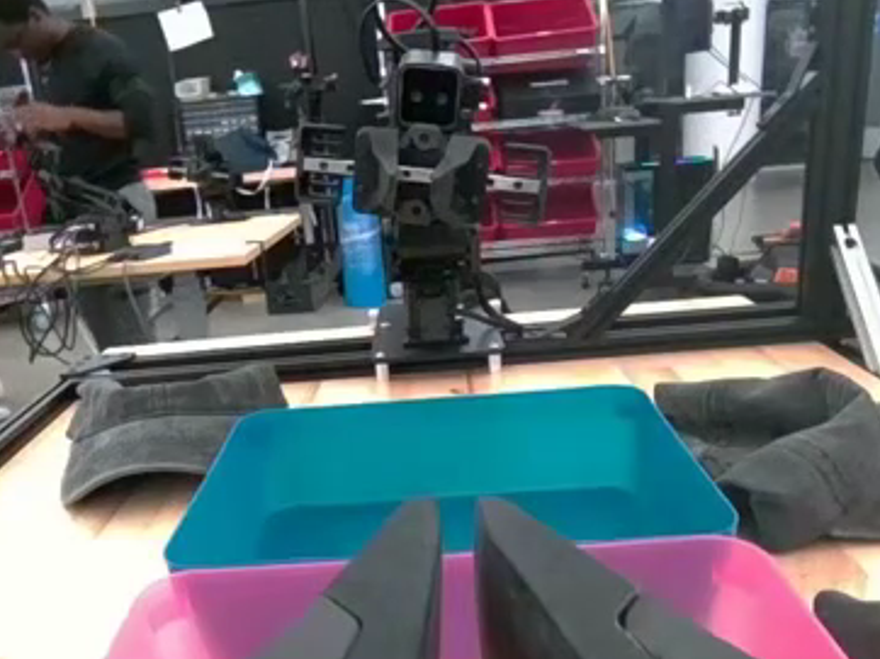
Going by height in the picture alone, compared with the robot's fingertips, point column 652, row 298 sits higher.
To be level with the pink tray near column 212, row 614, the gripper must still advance 20 centimetres.
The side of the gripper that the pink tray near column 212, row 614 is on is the left.
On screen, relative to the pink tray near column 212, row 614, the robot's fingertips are higher.
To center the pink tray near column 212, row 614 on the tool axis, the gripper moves 9 centimetres left and 15 centimetres down.
